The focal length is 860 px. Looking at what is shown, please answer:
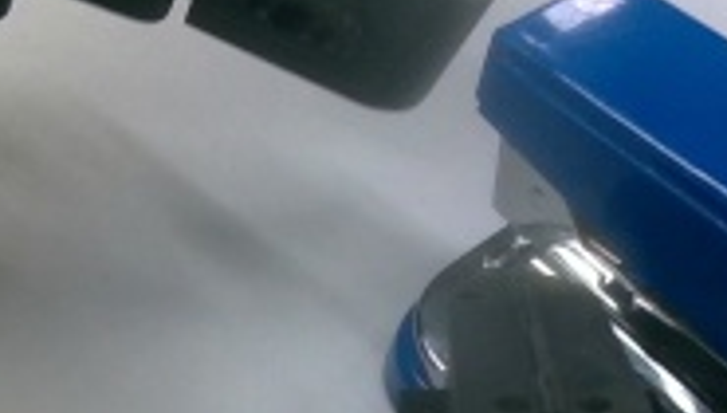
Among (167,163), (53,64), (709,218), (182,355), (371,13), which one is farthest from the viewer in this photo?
(53,64)

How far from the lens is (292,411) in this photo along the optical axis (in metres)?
0.14

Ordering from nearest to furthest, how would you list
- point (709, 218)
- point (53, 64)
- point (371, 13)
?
point (709, 218)
point (371, 13)
point (53, 64)

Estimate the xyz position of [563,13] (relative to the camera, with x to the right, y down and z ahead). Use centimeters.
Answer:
(2.5, -2.3, 10.5)

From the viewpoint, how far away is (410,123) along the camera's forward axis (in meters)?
0.19

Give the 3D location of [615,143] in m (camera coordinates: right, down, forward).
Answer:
(0.028, -0.007, 0.094)

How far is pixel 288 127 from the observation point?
18.8cm

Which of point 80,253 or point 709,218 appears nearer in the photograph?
point 709,218

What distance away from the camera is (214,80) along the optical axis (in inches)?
7.97

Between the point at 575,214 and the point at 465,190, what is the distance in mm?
78

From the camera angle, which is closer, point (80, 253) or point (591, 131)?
point (591, 131)

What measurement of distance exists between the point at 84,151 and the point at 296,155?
0.04m

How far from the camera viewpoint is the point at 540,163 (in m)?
0.10

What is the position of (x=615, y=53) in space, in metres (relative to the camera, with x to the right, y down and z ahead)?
(0.030, -0.018, 0.100)

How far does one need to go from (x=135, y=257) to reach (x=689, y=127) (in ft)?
0.35

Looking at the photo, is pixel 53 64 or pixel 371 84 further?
pixel 53 64

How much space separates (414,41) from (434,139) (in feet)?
0.18

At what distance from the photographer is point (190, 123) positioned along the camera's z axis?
0.19 metres

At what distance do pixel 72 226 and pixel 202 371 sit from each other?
0.154ft

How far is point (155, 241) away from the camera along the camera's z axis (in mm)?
167

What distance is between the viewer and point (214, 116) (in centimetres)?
19.4

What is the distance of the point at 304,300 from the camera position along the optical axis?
15.4 centimetres
